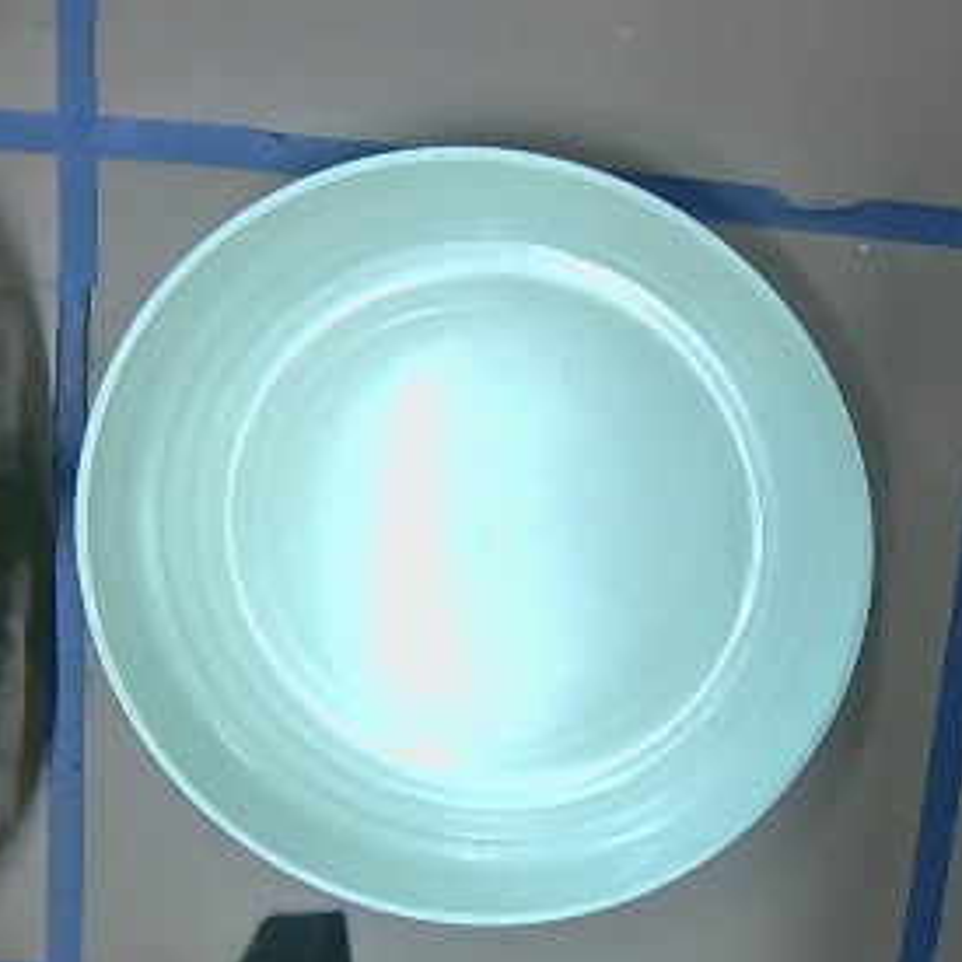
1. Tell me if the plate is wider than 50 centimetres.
No
